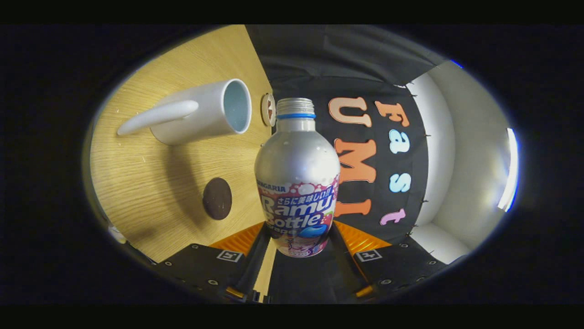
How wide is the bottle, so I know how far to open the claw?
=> The bottle: about 6 centimeters.
